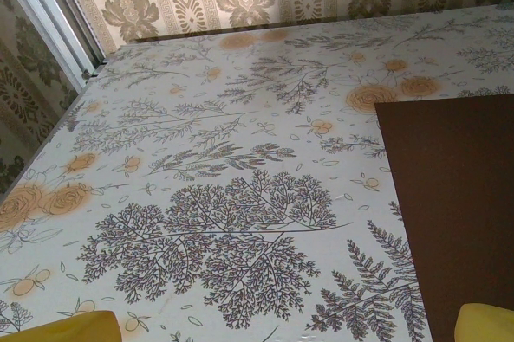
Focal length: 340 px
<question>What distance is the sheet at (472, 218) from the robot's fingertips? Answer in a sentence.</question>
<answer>The Euclidean distance from the gripper fingertips to the sheet at (472, 218) is 14.3 centimetres.</answer>
